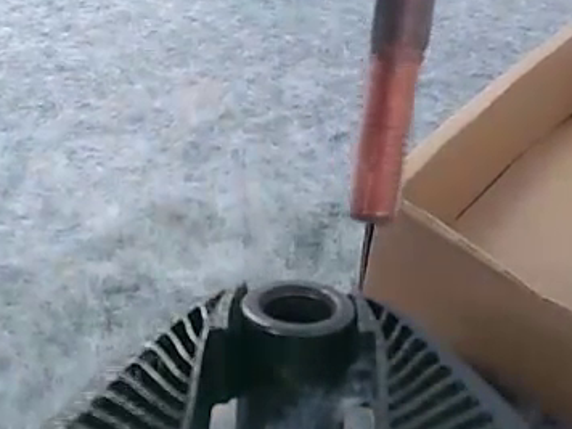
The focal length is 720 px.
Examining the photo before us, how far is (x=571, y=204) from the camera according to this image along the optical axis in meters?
0.242

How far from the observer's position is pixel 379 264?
19.2cm

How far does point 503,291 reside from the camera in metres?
0.164

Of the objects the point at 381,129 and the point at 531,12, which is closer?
the point at 381,129

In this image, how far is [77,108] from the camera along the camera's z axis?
0.956ft

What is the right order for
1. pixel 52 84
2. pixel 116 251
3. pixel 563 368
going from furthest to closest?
1. pixel 52 84
2. pixel 116 251
3. pixel 563 368

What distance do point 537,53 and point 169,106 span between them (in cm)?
14.4

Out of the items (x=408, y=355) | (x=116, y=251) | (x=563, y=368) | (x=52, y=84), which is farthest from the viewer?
(x=52, y=84)

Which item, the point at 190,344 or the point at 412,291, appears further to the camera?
the point at 412,291

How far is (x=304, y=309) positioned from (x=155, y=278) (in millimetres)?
104

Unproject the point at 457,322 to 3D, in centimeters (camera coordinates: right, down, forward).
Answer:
(4.3, 2.7, 18.2)

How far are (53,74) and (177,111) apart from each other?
0.060 meters

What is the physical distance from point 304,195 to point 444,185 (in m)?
0.055

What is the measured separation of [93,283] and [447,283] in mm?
104

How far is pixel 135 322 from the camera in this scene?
0.208 m

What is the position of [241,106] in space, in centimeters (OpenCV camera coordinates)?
(-1.8, -4.4, 29.5)

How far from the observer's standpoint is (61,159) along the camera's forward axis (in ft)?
0.870

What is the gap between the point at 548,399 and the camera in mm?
174

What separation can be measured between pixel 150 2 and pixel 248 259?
0.197 meters

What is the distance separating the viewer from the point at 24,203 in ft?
0.808

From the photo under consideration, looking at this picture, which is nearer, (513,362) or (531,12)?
(513,362)

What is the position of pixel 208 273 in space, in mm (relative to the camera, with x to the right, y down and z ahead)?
(-23, 18, 222)

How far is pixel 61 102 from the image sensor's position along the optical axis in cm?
29.4
